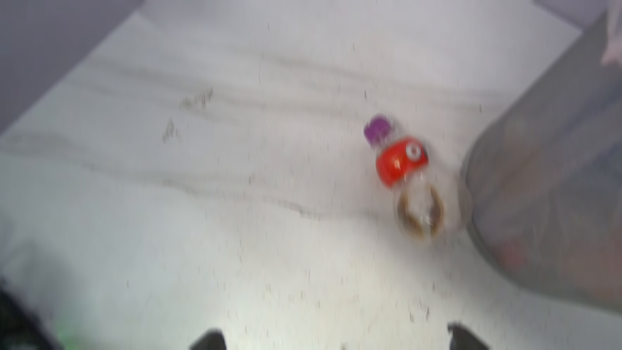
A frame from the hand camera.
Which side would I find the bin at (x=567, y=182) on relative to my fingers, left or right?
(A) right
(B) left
A
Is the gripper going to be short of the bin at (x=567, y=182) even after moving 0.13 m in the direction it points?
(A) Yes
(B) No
B
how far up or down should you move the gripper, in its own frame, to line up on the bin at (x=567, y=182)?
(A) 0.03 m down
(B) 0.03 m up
B
